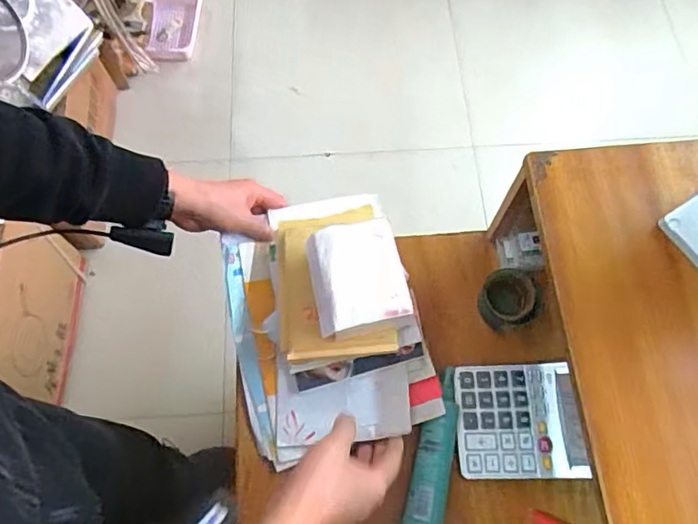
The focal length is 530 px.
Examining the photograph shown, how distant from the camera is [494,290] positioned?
0.696m

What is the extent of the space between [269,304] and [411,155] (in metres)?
1.129

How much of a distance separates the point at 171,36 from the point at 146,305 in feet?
3.576

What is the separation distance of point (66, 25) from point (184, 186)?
76.0 centimetres

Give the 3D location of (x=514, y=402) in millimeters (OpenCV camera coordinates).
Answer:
(203, 171, 644)

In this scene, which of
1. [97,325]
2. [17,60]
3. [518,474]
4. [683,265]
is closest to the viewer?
[683,265]

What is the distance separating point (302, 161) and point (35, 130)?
1.301 meters

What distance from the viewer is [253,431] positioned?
0.635m

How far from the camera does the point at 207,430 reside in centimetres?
137.6

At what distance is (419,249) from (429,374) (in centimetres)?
19.0

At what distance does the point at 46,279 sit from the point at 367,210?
102.8cm

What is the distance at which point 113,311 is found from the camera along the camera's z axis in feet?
5.240

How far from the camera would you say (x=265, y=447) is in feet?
2.083

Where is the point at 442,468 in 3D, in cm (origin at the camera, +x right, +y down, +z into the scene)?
(10.7, 23.6, 60.1)

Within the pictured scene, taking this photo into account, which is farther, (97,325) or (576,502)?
(97,325)

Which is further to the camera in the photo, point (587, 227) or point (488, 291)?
point (488, 291)

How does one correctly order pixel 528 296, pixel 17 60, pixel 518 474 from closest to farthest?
pixel 518 474 < pixel 528 296 < pixel 17 60

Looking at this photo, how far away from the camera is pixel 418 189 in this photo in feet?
5.727

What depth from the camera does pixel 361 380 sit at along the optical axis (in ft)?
2.097

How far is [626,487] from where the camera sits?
459 millimetres

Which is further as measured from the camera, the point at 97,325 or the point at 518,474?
the point at 97,325

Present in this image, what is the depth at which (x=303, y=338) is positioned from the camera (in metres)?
0.631

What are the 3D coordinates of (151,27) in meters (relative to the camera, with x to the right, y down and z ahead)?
(-0.742, -0.879, 1.978)
